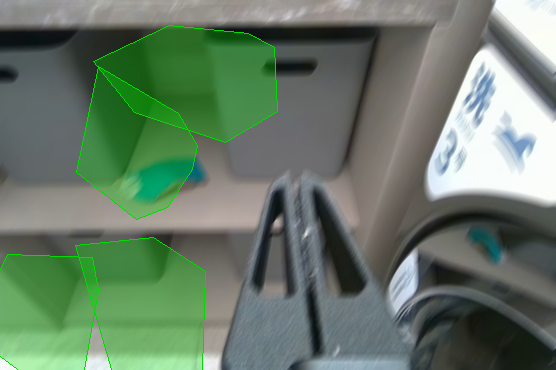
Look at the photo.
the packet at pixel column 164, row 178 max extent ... 6.7 in
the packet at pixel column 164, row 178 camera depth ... 28.8 in
